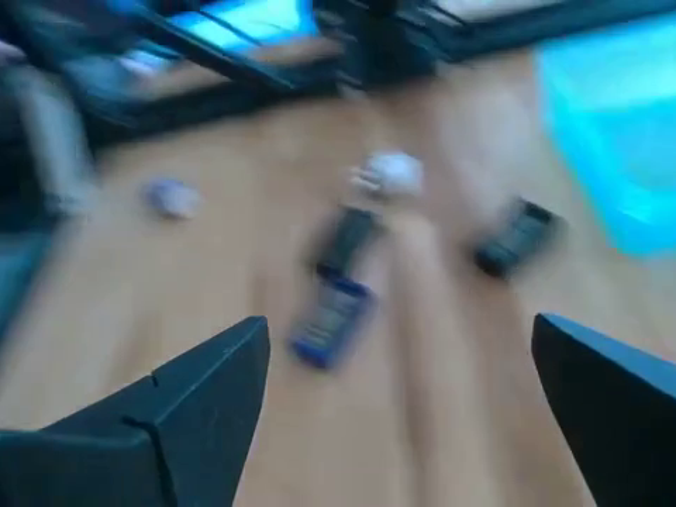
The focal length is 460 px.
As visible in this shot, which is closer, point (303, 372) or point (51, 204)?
point (303, 372)

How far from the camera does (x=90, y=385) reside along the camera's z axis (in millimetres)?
348

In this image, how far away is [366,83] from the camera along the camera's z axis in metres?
0.512

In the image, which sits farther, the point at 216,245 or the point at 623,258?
the point at 216,245

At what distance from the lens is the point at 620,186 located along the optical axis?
269mm

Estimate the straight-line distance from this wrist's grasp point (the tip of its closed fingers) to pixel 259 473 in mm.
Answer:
208

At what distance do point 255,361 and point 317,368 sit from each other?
219 mm

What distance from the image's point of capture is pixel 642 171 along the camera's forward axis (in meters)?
0.341

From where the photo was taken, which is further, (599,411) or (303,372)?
(303,372)

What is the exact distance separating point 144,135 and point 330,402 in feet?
1.409

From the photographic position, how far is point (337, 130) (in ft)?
1.581

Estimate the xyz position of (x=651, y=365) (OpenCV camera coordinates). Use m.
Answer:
(0.053, 0.019, 0.074)

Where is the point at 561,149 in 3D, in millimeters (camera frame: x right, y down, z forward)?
(191, -89, 377)

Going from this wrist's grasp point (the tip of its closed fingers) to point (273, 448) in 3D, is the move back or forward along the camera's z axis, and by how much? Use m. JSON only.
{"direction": "forward", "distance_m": 0.171}

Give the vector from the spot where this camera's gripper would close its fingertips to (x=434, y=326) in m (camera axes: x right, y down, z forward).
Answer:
(0.048, 0.030, 0.196)

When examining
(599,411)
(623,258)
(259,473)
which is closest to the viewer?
(599,411)

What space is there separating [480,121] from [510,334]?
0.232m

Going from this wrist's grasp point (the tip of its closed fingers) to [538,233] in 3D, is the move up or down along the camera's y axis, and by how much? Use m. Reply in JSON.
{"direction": "up", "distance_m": 0.033}

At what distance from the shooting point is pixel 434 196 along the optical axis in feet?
1.256

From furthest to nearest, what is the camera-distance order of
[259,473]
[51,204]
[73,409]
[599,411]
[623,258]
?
[51,204], [73,409], [623,258], [259,473], [599,411]

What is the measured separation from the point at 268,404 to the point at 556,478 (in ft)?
0.573

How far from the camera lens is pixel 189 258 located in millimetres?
411

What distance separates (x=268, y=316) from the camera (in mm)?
347

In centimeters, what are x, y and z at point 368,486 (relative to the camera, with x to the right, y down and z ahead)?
(1.7, 12.9, 25.1)

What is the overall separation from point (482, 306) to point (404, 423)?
0.094 m

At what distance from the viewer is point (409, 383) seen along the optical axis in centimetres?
28.3

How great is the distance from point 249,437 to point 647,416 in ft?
0.237
